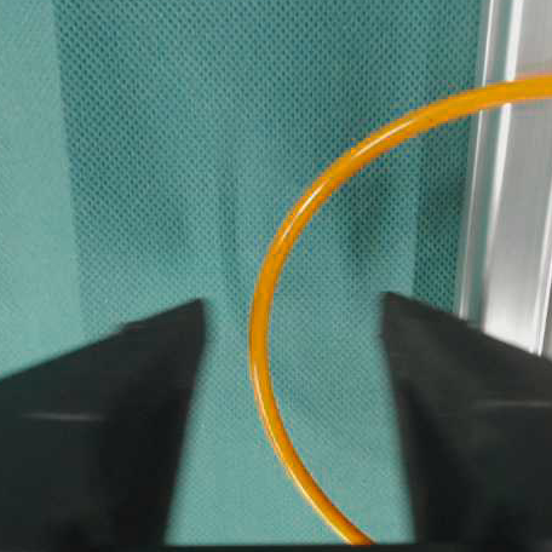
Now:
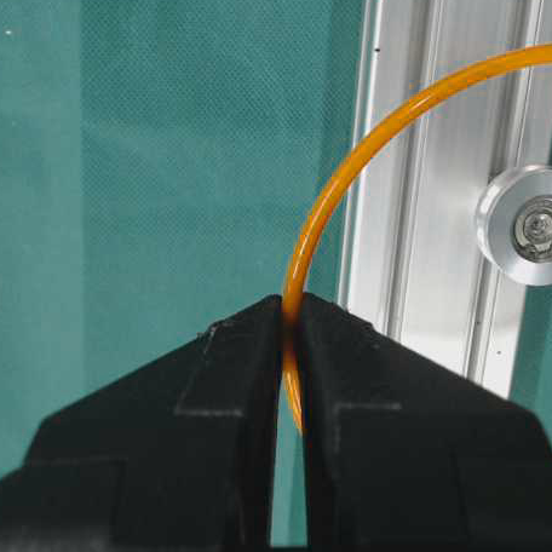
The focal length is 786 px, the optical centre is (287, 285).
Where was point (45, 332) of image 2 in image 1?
[10, 111]
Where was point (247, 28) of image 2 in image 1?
out of view
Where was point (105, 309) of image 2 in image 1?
[99, 68]
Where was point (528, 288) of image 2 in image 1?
out of view
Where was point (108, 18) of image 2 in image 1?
out of view
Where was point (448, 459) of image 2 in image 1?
on the gripper
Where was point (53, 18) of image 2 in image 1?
out of view
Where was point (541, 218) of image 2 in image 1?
out of view
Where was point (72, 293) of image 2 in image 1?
[44, 42]
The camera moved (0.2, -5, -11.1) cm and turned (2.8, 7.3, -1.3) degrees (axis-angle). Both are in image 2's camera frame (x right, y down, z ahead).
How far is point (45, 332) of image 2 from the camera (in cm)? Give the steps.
Same point in image 1: (10, 111)
Lens distortion: small
Corrected for the turn = (10, 111) rotated by (-2.8, -7.3, 1.3) degrees = (-101, 135)
Parallax in y = 135 - 332 = -197 px
Pixels from centre = 135 - 285 = -150 px
Depth = (focal length × move down - pixels from centre × move ahead) / parallax = (786 × (-5) - (-150) × (-11.1)) / (-197) = (-3930 - 1665) / (-197) = -5595 / (-197) = 28.4 cm
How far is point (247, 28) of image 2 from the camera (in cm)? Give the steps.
Same point in image 1: out of view, so can't triangulate
Estimated depth ≈ 25.6 cm
